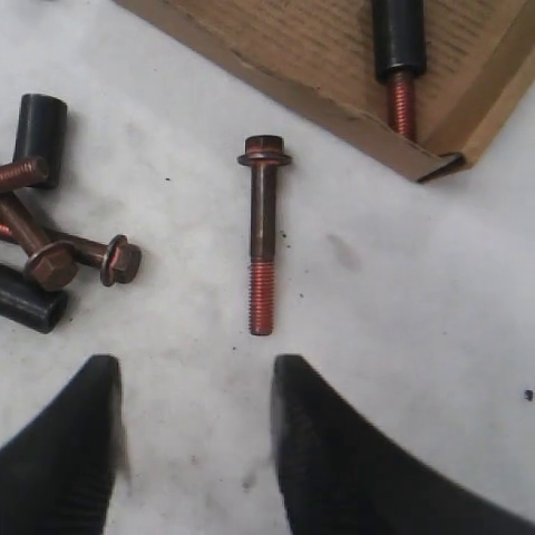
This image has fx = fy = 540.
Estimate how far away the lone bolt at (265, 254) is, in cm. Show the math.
Real span ~ 7.4 cm
Endpoints: (265, 135), (265, 334)
Span in the image = 334 - 135 = 199 px
Depth = focal length * real span / span in the image = 540 * 7.4 / 199 = 20.1 cm
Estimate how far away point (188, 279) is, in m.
0.213
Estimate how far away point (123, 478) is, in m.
0.208
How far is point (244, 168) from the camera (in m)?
0.215
